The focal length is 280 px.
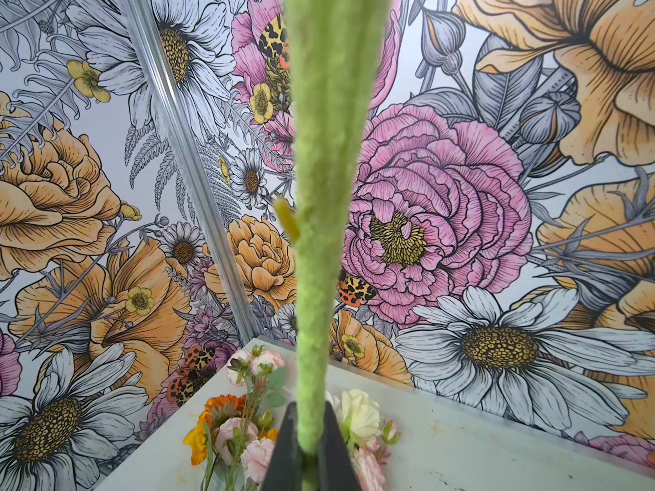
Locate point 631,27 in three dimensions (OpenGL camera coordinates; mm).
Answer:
(273, 185, -281)

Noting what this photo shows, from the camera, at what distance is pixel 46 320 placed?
0.46 meters

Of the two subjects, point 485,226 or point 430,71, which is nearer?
point 430,71

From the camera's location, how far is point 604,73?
298mm

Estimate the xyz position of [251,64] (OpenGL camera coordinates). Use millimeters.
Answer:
(-139, 303, -501)

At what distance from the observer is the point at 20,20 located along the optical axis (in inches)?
17.04

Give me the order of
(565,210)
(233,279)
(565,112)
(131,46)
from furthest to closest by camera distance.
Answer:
(233,279) → (131,46) → (565,210) → (565,112)

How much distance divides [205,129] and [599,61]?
0.64 m

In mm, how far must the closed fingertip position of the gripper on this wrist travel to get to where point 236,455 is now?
490

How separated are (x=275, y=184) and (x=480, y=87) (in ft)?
1.24

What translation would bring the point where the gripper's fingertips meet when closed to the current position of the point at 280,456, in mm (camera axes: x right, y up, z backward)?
(-5, 6, 25)

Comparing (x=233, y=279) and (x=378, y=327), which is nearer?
(x=378, y=327)

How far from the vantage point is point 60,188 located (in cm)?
47.1

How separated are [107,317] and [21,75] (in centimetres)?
41.8

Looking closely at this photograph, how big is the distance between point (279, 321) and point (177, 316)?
0.26 metres

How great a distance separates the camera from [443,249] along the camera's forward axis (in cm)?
44.4

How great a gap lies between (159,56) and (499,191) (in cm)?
70.3

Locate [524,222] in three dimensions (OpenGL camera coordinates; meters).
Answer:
(0.253, 0.027, -0.375)

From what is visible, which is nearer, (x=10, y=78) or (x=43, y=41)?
(x=10, y=78)

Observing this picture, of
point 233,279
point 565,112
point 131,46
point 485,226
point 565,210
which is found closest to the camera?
point 565,112

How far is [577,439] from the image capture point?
17.46 inches

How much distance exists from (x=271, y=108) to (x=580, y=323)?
566 millimetres

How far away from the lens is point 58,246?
18.50 inches

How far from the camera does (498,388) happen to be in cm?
48.2

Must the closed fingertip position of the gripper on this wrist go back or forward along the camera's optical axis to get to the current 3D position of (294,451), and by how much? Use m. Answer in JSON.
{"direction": "back", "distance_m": 0.021}

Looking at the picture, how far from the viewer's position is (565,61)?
308 mm

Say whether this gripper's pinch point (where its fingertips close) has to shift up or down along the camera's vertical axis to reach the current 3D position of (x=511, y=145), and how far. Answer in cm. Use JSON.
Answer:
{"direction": "up", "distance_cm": 16.7}
